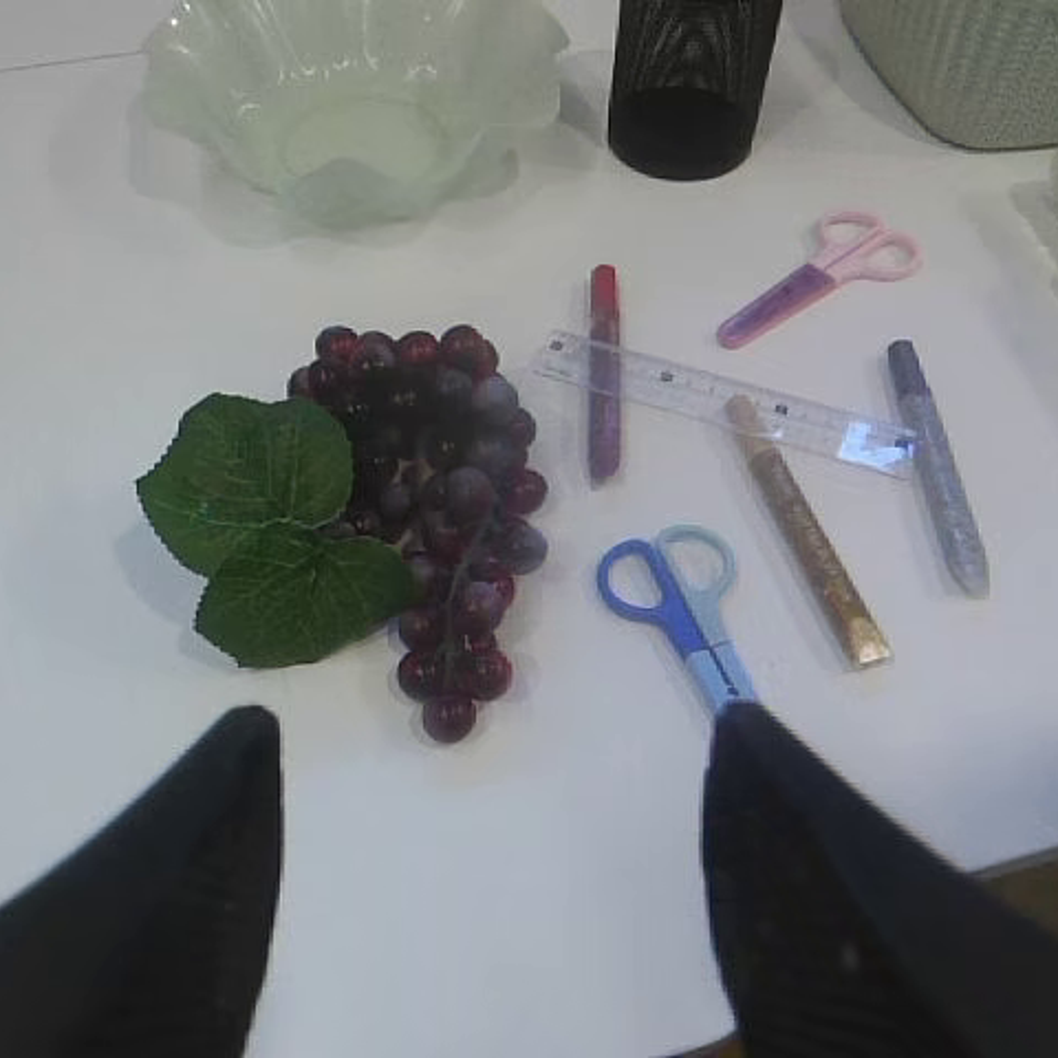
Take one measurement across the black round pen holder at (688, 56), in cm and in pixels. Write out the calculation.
Real span ≈ 7.5 cm
Opposite edges: (614, 78), (761, 93)
Span in pixels = √((761 − 614)² + (93 − 78)²) = 148 px
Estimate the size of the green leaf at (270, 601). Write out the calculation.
Real span ≈ 6.8 cm
Opposite edges: (206, 636), (383, 542)
Span in pixels = √((383 − 206)² + (636 − 542)²) = 200 px
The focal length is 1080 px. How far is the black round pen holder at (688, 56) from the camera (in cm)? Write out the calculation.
Distance = focal length × real span ÷ span in pixels = 1080 × 7.5 ÷ 148 = 54.7 cm
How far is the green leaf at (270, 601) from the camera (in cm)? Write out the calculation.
Distance = focal length × real span ÷ span in pixels = 1080 × 6.8 ÷ 200 = 36.7 cm
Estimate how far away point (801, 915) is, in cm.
8.9
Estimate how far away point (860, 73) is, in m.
0.64
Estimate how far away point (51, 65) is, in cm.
65.3
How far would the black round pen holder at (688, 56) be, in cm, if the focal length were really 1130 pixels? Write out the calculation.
Distance = focal length × real span ÷ span in pixels = 1130 × 7.5 ÷ 148 = 57.3 cm
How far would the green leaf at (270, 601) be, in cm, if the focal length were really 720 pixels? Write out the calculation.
Distance = focal length × real span ÷ span in pixels = 720 × 6.8 ÷ 200 = 24.5 cm
